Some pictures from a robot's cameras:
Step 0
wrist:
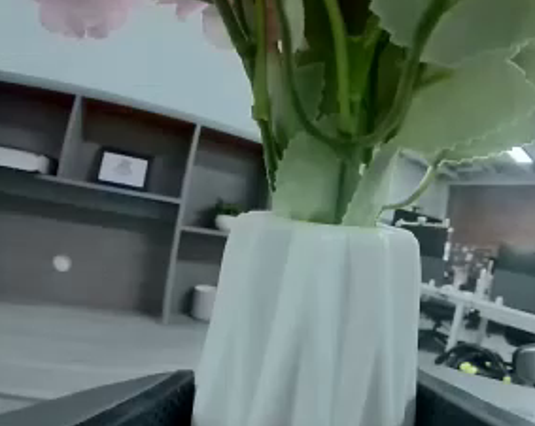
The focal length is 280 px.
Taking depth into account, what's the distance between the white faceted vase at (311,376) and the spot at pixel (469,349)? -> 93.7 inches
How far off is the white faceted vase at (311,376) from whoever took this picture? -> 2.6 inches
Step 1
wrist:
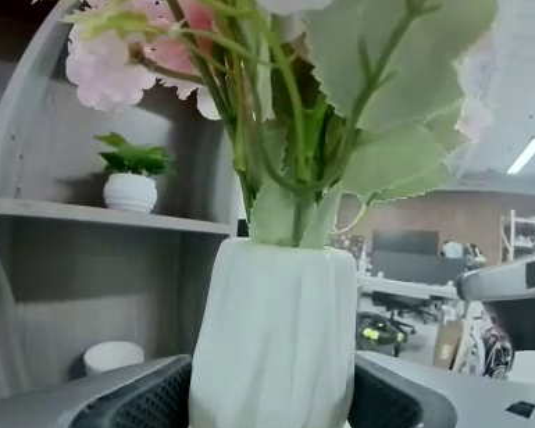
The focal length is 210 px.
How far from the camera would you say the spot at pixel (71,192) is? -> 8.7 inches
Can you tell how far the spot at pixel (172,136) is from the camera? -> 13.8 inches
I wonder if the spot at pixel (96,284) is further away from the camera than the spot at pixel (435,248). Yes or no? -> no
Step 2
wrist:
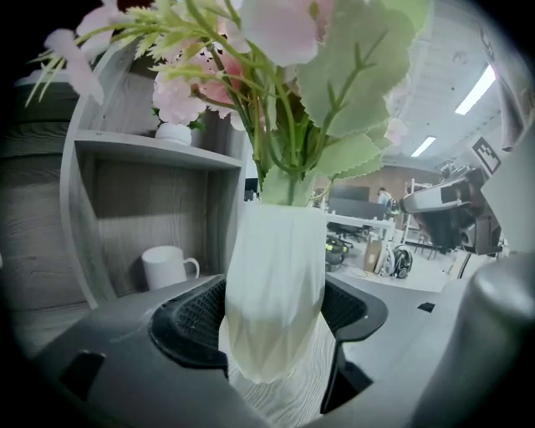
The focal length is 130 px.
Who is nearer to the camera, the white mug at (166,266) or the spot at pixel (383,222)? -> the white mug at (166,266)
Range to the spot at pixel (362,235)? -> 88.1 inches
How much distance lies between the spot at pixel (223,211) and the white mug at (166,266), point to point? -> 6.3 inches
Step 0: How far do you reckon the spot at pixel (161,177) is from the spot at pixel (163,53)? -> 15.4 inches
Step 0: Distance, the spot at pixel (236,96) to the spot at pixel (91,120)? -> 18.0 inches
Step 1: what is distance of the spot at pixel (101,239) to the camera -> 9.9 inches
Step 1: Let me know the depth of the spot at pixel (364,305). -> 101.6 inches
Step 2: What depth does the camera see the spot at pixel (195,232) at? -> 11.8 inches
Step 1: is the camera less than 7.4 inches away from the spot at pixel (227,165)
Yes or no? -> no
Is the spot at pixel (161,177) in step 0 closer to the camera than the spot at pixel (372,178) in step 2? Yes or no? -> yes
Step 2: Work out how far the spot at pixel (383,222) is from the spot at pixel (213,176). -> 81.7 inches
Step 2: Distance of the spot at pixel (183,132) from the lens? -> 6.5 inches
